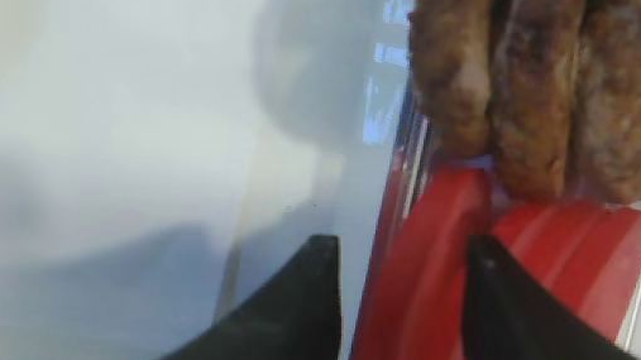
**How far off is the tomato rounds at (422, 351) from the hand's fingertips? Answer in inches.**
0.6

